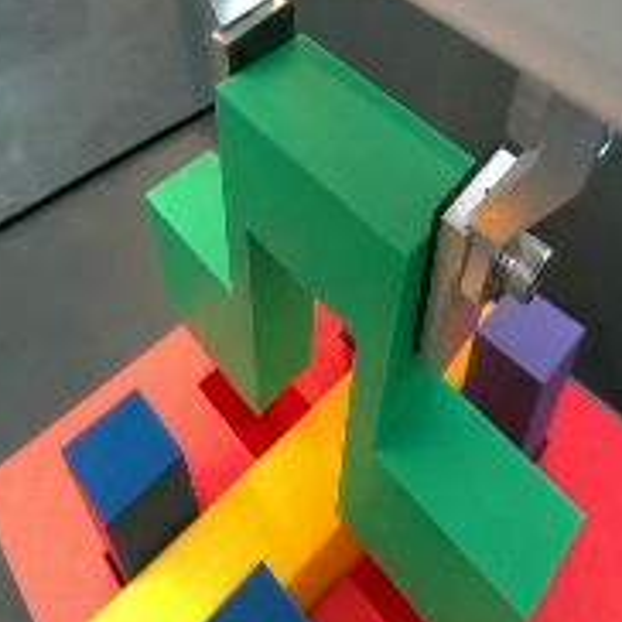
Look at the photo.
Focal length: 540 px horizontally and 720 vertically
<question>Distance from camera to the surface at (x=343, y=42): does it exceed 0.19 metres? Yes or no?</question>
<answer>yes</answer>
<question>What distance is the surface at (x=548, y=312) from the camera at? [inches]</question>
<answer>8.1 inches</answer>
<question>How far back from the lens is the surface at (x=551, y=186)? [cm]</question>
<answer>9.2 centimetres</answer>
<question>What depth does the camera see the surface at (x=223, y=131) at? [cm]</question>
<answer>13.9 centimetres</answer>
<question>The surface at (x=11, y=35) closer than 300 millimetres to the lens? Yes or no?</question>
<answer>no</answer>
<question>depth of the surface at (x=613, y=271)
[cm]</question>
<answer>29.7 centimetres</answer>
